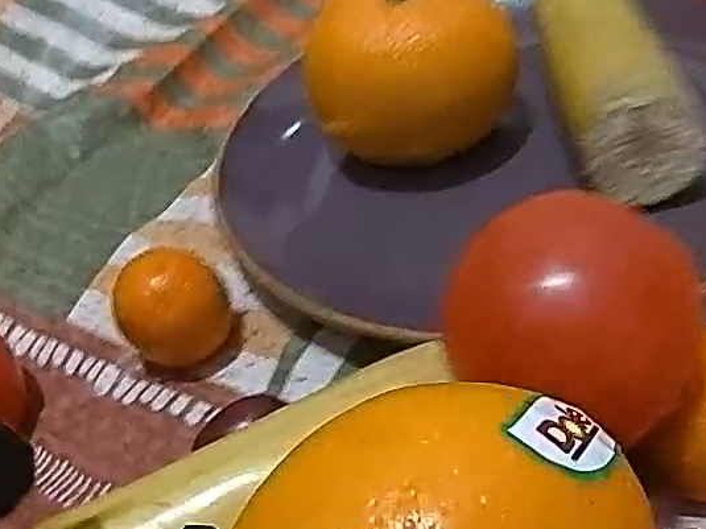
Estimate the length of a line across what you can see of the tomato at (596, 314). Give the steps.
True size ≈ 4.6 cm
Edges: (459, 259), (699, 355)
Size in the image = √((699 - 459)² + (355 - 259)²) = 258 px
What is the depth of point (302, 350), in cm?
21.2
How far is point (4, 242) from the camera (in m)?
0.273
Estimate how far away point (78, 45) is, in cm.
37.8
